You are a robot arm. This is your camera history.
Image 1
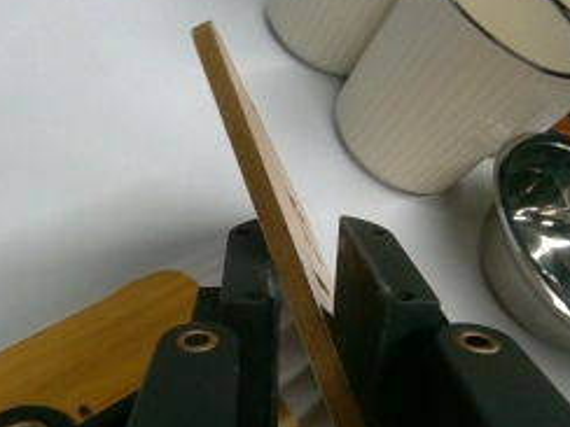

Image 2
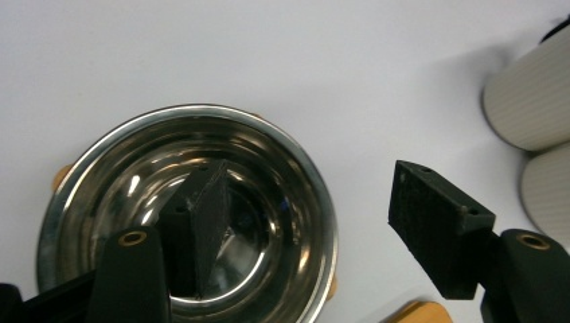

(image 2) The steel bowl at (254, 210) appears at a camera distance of 7.6 inches.
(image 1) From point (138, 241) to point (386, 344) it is 5.8 inches.
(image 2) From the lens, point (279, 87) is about 9.3 inches away.
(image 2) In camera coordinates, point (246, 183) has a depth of 7.5 inches.
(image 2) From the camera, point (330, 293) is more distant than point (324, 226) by 1.2 inches.
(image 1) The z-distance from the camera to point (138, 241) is 8.0 inches.
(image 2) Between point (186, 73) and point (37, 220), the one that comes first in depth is point (37, 220).
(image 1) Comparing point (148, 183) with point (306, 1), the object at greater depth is point (306, 1).
